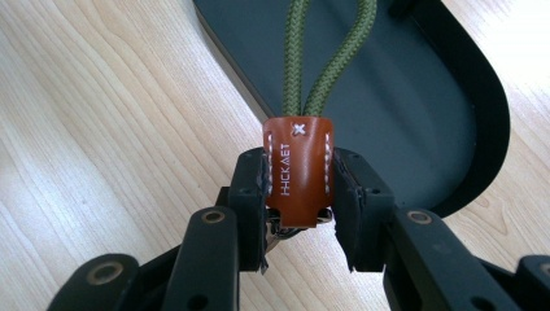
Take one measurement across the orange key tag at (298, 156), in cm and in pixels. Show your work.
True size ≈ 3.6 cm
Opposite edges: (298, 117), (298, 227)
Apparent size = 227 - 117 = 110 px
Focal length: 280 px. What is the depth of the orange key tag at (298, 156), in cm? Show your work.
Depth = focal length × true size / apparent size = 280 × 3.6 / 110 = 9.2 cm
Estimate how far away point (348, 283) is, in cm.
21.0
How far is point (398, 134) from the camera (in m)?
0.23
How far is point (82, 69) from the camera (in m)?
0.22
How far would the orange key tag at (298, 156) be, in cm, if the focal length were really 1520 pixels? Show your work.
Depth = focal length × true size / apparent size = 1520 × 3.6 / 110 = 49.7 cm
